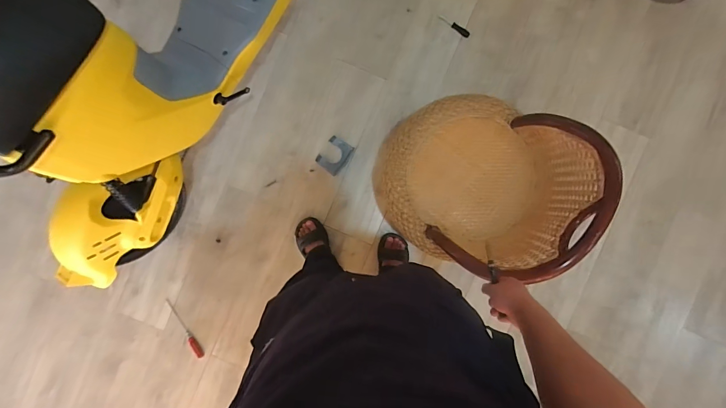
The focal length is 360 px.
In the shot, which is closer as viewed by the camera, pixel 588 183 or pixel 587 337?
pixel 588 183

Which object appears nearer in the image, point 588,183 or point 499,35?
point 588,183

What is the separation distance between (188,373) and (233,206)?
2.078 ft

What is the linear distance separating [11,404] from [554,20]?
2459 millimetres

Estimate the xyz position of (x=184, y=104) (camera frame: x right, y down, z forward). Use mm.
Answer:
(-490, -276, 1001)

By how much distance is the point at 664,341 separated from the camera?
1.351m

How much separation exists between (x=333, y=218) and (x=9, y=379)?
4.423 feet

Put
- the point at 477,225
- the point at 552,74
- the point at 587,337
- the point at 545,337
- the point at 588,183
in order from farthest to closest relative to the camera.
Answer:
the point at 587,337 → the point at 552,74 → the point at 477,225 → the point at 588,183 → the point at 545,337

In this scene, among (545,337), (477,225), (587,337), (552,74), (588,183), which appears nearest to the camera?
(545,337)

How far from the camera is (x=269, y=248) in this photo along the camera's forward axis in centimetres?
134.9

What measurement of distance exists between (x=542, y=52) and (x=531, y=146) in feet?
1.785

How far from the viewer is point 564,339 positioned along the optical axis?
45.3 cm

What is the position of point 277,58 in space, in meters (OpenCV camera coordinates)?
(-0.312, -0.534, 1.325)

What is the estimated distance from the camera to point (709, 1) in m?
1.268

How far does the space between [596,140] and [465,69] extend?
2.137 ft

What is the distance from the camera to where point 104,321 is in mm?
1363

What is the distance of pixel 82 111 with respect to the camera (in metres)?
0.766

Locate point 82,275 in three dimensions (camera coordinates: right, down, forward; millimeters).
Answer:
(-829, 210, 1084)

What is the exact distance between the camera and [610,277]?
139.1 cm

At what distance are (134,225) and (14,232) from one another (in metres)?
0.720

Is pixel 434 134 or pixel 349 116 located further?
pixel 349 116

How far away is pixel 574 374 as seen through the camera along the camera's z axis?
0.395 m

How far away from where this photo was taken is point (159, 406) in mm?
1328
